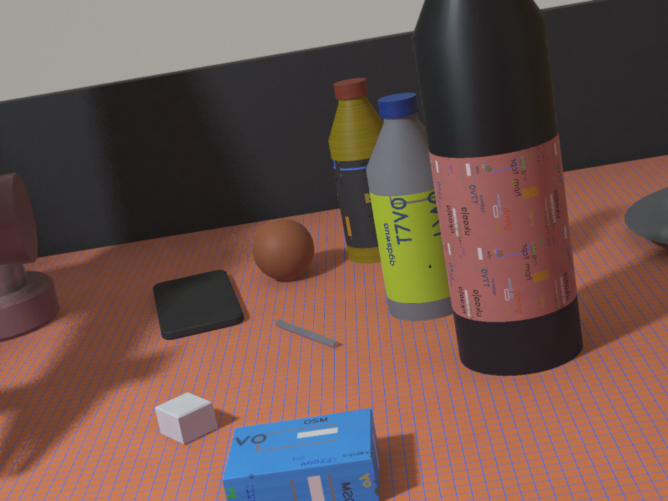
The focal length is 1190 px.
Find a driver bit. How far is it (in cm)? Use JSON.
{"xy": [306, 334], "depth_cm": 94.7}
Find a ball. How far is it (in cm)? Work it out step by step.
Pixel: (283, 249)
Edge pixels: (253, 249), (314, 249)
Apparent size = 314 - 253 = 61 px
Actual size ≈ 5.5 cm
Depth = focal length × actual size / apparent size = 1190 × 5.5 / 61 = 107.3 cm
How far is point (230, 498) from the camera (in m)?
0.68
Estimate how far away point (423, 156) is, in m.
0.91
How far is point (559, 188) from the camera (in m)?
0.80
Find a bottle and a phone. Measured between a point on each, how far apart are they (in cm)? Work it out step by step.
Bottle: pixel (351, 164), depth ≈ 108.1 cm
Phone: pixel (196, 305), depth ≈ 105.1 cm
Difference in the image plane ≈ 18.6 cm
Depth difference = 108.1 - 105.1 = 3.0 cm
Distance = √(difference in the image plane² + depth difference²) = √(18.6² + 3.0²) = 18.8 cm
